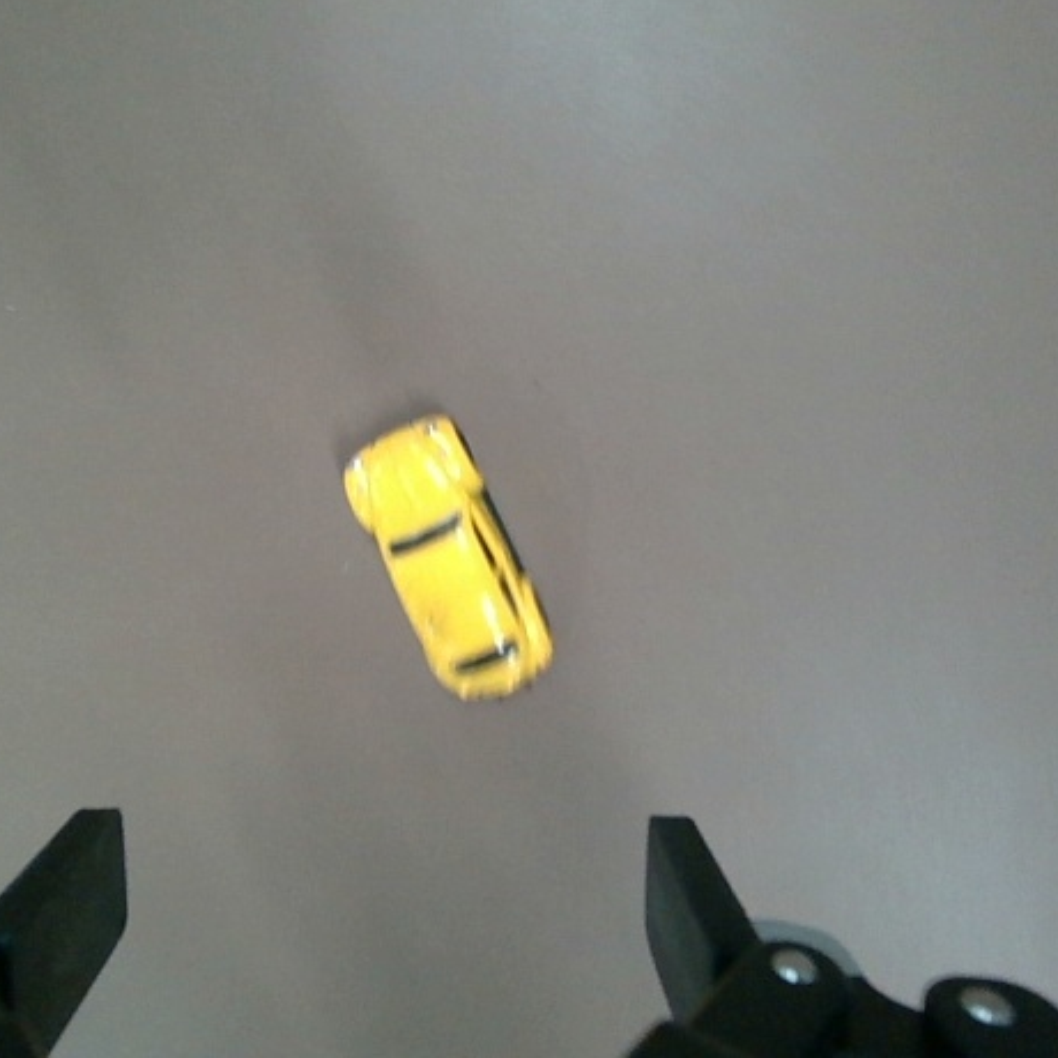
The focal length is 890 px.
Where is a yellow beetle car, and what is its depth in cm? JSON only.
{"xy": [412, 484], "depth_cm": 30.7}
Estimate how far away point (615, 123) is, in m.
0.308
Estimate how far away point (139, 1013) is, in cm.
38.3
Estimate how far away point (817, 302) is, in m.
0.309
